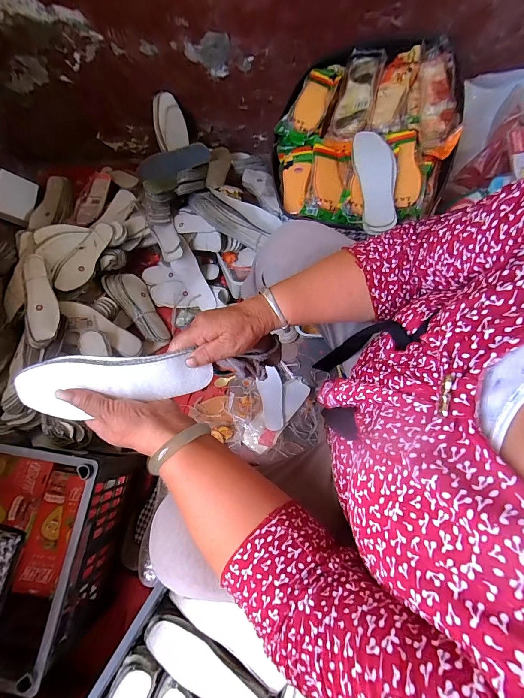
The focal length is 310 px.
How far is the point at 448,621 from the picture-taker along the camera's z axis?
6.65 inches

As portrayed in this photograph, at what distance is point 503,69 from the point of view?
836 mm

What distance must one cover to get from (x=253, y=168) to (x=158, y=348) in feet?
2.046

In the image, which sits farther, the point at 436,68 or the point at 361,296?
the point at 436,68

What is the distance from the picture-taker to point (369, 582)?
9.71 inches

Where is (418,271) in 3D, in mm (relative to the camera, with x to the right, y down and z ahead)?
(166, -83, 337)

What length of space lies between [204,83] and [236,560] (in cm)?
112.6

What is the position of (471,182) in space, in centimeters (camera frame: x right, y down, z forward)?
(53.1, -42.4, 81.1)

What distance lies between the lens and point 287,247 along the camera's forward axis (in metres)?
0.427

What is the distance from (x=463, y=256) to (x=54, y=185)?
1269 millimetres

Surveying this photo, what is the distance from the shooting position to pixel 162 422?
322mm

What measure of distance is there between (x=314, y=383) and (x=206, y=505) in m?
0.592

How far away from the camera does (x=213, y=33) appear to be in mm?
773

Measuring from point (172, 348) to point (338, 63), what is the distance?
79.7cm

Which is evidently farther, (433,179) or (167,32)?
(167,32)

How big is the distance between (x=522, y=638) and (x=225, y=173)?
1032 millimetres

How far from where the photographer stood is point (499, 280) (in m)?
0.229

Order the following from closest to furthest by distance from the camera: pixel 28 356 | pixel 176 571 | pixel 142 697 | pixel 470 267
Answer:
pixel 470 267, pixel 176 571, pixel 142 697, pixel 28 356

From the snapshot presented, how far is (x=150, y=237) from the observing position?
2.961 ft

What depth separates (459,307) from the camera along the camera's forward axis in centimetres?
24.4

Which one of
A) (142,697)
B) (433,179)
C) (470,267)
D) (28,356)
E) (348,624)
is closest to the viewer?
(348,624)

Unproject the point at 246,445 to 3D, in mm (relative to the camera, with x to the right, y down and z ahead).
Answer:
(-40, 241, 774)
